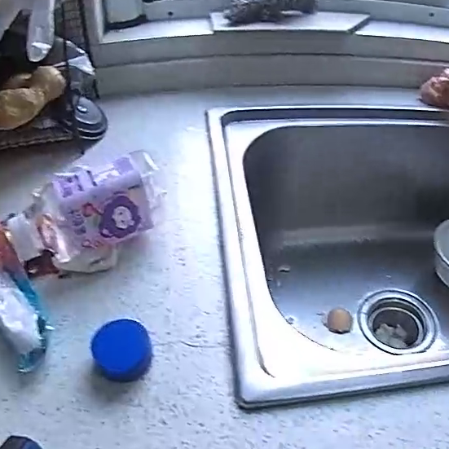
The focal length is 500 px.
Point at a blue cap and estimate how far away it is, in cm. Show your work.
Position in the image: (121, 348)
Edges: (92, 358), (152, 343)
Apparent span = √((152 - 92)² + (358 - 343)²) = 62 px
True span ≈ 4.3 cm
Depth = focal length × true span / apparent span = 500 × 4.3 / 62 = 34.7 cm
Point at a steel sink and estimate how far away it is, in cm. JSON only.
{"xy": [417, 253], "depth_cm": 69.6}
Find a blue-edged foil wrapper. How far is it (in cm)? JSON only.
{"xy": [18, 312], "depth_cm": 34.5}
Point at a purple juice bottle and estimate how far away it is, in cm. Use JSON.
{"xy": [103, 211], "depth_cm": 37.7}
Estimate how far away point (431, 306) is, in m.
0.635
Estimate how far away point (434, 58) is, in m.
0.628
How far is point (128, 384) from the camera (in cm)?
33.2
